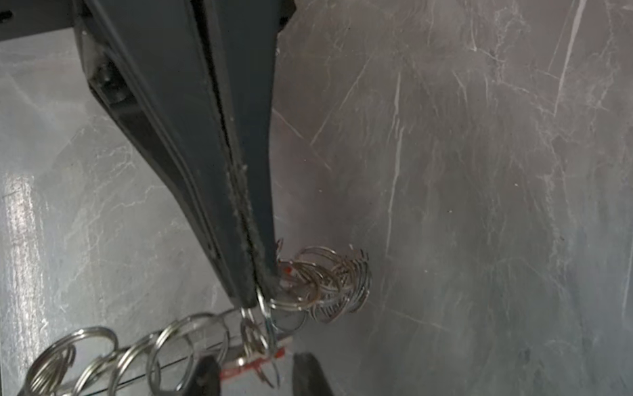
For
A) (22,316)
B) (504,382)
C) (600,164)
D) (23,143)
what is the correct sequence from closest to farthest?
(22,316), (23,143), (504,382), (600,164)

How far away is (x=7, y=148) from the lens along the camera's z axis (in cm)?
25.9

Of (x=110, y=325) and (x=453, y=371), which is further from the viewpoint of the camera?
(x=453, y=371)

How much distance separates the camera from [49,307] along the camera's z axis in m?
0.24

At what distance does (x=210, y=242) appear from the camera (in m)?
0.11

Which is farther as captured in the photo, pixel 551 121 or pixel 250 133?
pixel 551 121

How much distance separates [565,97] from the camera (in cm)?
35.7

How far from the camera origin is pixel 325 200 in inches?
11.63

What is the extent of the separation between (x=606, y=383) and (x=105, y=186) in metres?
0.31

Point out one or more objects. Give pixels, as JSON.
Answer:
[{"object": "keys", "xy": [245, 366]}, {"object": "rings", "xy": [128, 371]}]

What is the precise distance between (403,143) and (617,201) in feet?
0.48

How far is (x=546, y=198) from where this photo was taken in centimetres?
33.0

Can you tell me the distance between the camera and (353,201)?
300 millimetres

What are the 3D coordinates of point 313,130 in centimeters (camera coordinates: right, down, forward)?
(-0.4, -4.4, 30.6)

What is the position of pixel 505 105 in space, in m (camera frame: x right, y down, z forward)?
(0.133, -0.065, 0.344)

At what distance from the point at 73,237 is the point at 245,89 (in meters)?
0.21

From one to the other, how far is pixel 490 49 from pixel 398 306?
197 millimetres

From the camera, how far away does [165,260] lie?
10.42 inches
